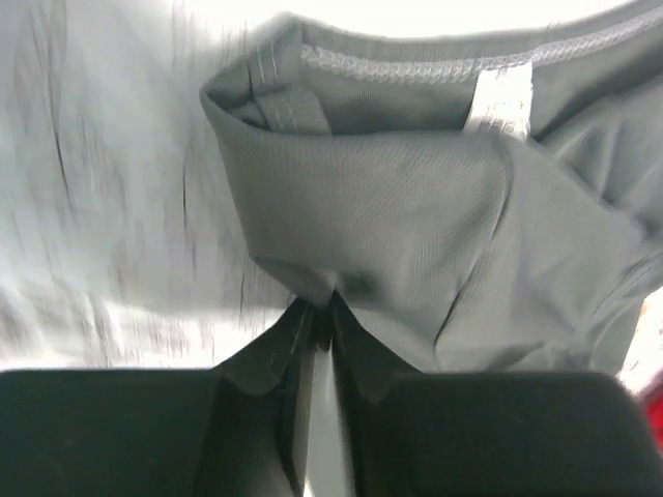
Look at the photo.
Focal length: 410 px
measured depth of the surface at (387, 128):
0.132 meters
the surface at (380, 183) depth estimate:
0.131 meters
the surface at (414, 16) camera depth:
0.111 meters
